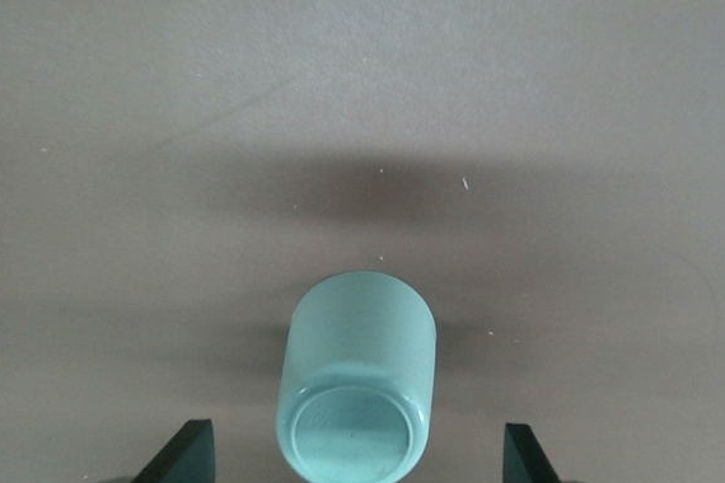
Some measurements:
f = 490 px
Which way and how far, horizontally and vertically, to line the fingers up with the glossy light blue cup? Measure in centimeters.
Left: 0.4 cm, up: 0.5 cm.
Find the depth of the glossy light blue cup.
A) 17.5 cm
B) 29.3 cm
A
